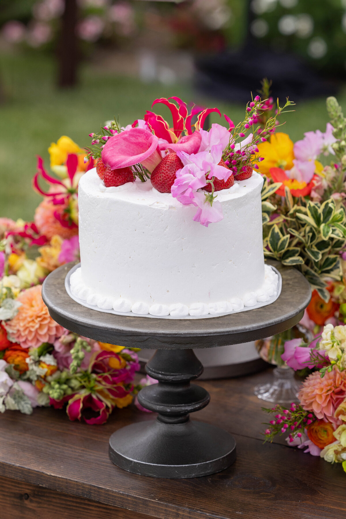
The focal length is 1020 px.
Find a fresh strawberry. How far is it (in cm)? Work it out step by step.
Pixel: (166, 173)
Edge pixels: (157, 190), (176, 153)
Apparent span = sqrt((176 - 157)**2 + (190 - 153)**2) = 42 px
True span ~ 4.0 cm
Distance = focal length * true span / apparent span = 1020 * 4.0 / 42 = 97.1 cm
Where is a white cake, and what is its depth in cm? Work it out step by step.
Pixel: (169, 251)
Edge pixels: (79, 242), (275, 273)
Apparent span = sqrt((275 - 79)**2 + (273 - 242)**2) = 198 px
True span ~ 19.3 cm
Distance = focal length * true span / apparent span = 1020 * 19.3 / 198 = 99.4 cm
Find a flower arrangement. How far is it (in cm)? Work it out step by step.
Pixel: (185, 153)
Edge pixels: (90, 158), (266, 140)
Apparent span = sqrt((266 - 90)**2 + (158 - 140)**2) = 177 px
True span ~ 17.2 cm
Distance = focal length * true span / apparent span = 1020 * 17.2 / 177 = 99.1 cm
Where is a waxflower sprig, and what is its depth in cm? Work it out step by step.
Pixel: (249, 145)
Edge pixels: (232, 170), (278, 99)
Apparent span = sqrt((278 - 232)**2 + (170 - 99)**2) = 85 px
True span ~ 8.4 cm
Distance = focal length * true span / apparent span = 1020 * 8.4 / 85 = 100.8 cm
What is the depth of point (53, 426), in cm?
117.6
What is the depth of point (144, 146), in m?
0.99
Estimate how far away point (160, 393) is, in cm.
107.5
